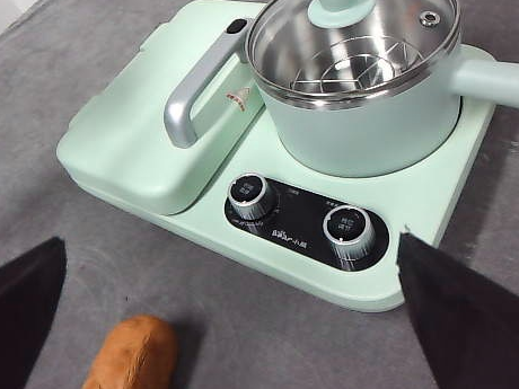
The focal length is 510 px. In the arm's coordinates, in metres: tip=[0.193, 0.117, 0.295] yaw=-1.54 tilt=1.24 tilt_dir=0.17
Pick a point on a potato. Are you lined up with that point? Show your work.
Potato: pixel (130, 357)
Spot straight below the gripper: below the image
Gap right in the image ≈ -0.162 m
Gap up in the image ≈ 0.091 m
Image right, in the arm's axes = (cos(yaw), sin(yaw)) = (cos(-1.54), sin(-1.54)) = (0.031, -1.000)
Image up, in the arm's axes = (-sin(yaw), cos(yaw)) = (1.000, 0.031)
Move = gap right · image right + gap up · image up = -0.162 · (0.031, -1.000) + 0.091 · (1.000, 0.031) = (0.086, 0.165) m
Goal = tip + move = (0.193, 0.117) + (0.086, 0.165) = (0.279, 0.282) m
Length of the move = √(0.086² + 0.165²) = 0.186 m
Lined up (within 0.02 m)? 0.186 ≥ 0.02, so no
